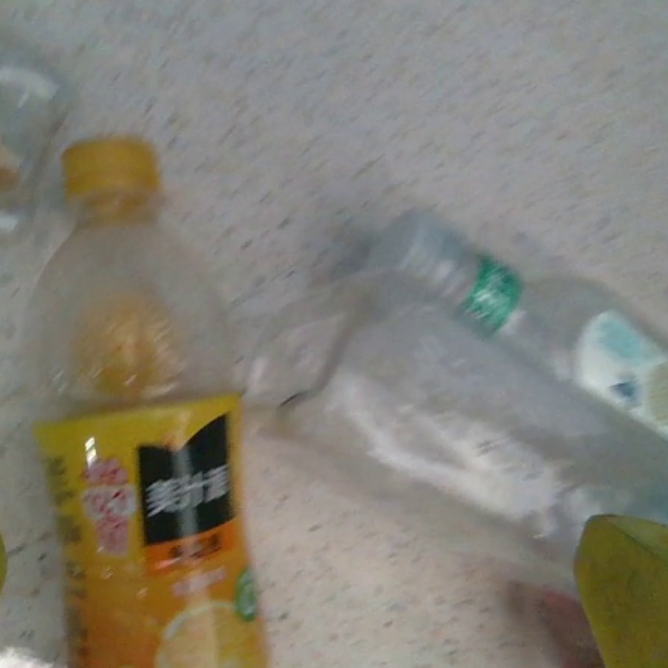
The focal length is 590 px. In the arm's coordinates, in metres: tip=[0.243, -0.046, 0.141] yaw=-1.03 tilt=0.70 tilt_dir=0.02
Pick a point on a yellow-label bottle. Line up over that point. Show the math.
Yellow-label bottle: pixel (138, 465)
Where the gripper would land: (190, 483)
Gap right in the picture: about -0.014 m
Gap up in the picture: about 0.005 m
Picture right, in the arm's axes = (cos(yaw), sin(yaw)) = (cos(-1.03), sin(-1.03)) = (0.515, -0.857)
Picture up, in the arm's axes = (-sin(yaw), cos(yaw)) = (0.857, 0.515)
Move = gap right * picture right + gap up * picture up = -0.014 * (0.515, -0.857) + 0.005 * (0.857, 0.515) = (-0.003, 0.015) m
New position = tip + move = (0.243, -0.046) + (-0.003, 0.015) = (0.240, -0.031) m
Distance to move = sqrt((-0.003)^2 + 0.015^2) = 0.015 m
Already lined up (within 0.02 m)? 0.015 < 0.02, so yes
